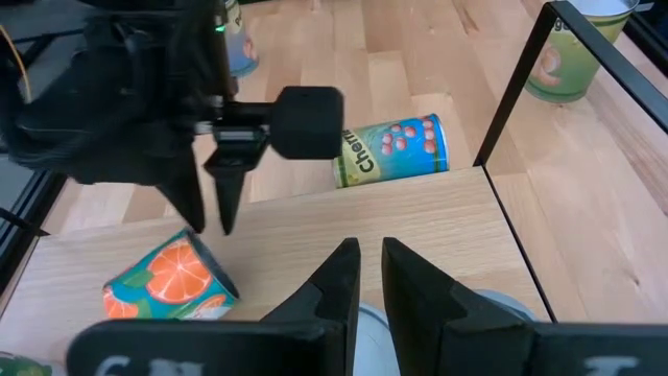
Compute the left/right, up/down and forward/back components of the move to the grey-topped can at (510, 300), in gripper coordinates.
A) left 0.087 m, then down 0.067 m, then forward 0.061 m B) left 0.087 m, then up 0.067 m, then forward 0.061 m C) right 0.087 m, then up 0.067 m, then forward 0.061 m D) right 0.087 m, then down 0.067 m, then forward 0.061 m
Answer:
D
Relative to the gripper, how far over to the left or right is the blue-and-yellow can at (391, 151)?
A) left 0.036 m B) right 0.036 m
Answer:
B
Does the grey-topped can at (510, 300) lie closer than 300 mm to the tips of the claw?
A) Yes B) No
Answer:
A
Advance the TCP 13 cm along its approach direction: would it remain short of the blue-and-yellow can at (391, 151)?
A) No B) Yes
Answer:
B
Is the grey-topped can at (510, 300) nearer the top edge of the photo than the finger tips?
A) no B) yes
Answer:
A
